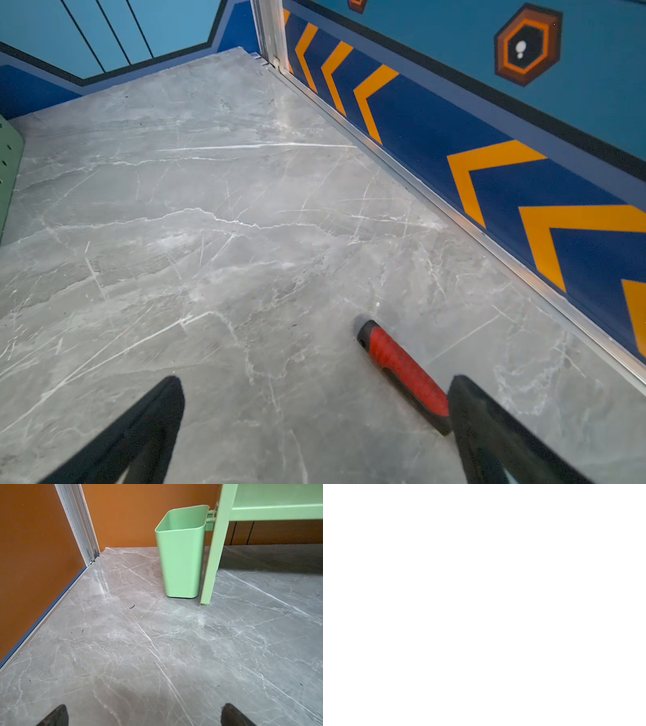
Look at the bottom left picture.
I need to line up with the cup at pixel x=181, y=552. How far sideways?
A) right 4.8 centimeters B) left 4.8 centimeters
A
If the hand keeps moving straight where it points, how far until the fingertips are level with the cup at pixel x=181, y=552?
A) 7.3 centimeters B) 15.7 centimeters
B
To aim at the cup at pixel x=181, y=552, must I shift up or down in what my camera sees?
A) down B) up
B
